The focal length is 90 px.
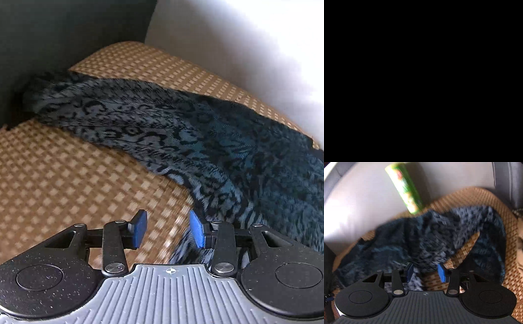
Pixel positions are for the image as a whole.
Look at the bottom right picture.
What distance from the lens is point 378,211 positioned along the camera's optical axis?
350 millimetres

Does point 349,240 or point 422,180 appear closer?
point 422,180

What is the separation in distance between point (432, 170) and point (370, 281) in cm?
37.2

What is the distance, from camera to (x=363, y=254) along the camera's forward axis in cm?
34.6

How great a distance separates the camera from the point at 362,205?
0.32 metres

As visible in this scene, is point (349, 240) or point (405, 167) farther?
point (349, 240)

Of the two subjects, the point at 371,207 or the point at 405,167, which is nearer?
the point at 405,167

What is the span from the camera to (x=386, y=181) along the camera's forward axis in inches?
10.40

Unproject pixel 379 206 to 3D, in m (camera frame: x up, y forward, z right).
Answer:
(0.157, 0.335, -0.192)

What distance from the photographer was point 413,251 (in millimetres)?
271

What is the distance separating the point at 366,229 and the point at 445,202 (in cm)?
40.5

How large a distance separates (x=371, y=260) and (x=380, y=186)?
0.29 metres

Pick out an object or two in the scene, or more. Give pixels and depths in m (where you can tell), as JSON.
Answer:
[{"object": "white back cushion", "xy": [355, 199], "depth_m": 0.282}, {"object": "sweater", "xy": [411, 241], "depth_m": 0.290}, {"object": "green printed pack", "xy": [405, 188], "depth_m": 0.273}, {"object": "grey cushion", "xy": [508, 180]}]

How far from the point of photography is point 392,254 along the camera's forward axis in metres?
0.29

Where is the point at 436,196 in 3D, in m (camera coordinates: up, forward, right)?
(0.196, 0.351, 0.052)

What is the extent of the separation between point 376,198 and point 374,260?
24.7cm

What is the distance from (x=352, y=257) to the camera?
35.8cm

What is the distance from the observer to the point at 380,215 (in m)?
0.37
